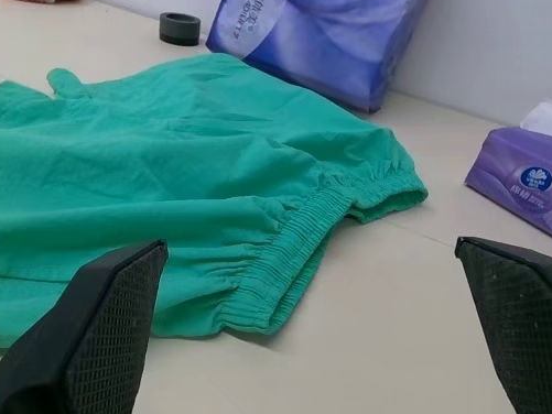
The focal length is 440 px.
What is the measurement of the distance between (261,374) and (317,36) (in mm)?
429

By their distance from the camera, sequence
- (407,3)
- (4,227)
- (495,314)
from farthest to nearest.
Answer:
(407,3)
(4,227)
(495,314)

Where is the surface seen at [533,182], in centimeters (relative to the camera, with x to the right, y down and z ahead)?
(22.4, -2.2, 38.0)

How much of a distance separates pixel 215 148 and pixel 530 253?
222 millimetres

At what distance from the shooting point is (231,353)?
213 millimetres

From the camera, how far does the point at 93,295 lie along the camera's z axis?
0.227 feet

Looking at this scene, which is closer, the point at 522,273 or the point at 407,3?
the point at 522,273

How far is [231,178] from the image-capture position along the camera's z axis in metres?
0.276

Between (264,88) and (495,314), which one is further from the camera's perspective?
(264,88)

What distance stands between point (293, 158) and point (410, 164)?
0.136 m

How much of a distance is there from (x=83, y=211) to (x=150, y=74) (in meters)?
0.285

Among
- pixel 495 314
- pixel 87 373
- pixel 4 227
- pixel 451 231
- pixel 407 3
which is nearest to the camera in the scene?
pixel 87 373

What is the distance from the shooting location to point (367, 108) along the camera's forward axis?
52.6cm

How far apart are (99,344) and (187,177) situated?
20.6cm

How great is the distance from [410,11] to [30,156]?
1.415 ft

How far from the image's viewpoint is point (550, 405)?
71mm

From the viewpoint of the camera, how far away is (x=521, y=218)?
15.75 inches

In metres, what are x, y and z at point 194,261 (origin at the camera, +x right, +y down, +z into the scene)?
(-0.045, 0.030, 0.240)

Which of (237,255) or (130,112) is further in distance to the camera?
(130,112)

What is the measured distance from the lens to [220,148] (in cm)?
28.4

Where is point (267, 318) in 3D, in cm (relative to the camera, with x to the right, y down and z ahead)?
(-0.4, 5.6, 21.8)

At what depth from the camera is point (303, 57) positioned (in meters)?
0.530

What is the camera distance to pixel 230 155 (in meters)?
0.285
